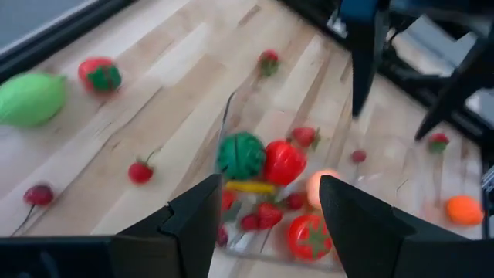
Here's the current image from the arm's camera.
- If the robot picked up the small red berry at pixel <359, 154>, would it need to carry it left or right to reach the strawberry at pixel <270, 212>?
= left
- Is the strawberry at pixel <270, 212> narrow enough for fingers limited to a 4.5 centimeters opening? True or false?
= true
- quick one: in the image, would the red tomato at pixel <309, 239> go down or up to get to the small red berry?
= up
- Relative to the red tomato at pixel <309, 239>, is the small red berry closer to or farther from the camera?
= farther
- Up or down in the image: which way must the small red berry move to reach the strawberry at pixel <270, 212>?
= down
